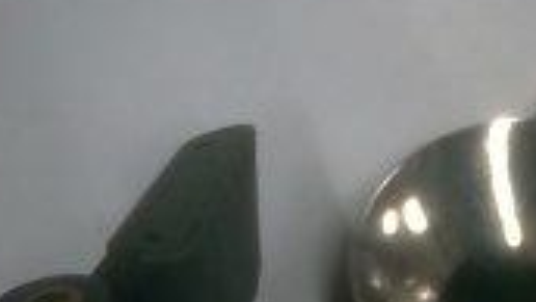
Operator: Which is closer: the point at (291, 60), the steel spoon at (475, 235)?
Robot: the steel spoon at (475, 235)
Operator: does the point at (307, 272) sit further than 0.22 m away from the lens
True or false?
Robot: false
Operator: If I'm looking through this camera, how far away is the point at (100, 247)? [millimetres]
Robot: 115 mm
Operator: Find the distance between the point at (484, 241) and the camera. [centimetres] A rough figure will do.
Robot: 11 cm
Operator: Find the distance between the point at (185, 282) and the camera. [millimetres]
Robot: 67 mm
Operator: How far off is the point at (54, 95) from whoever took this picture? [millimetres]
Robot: 125 mm
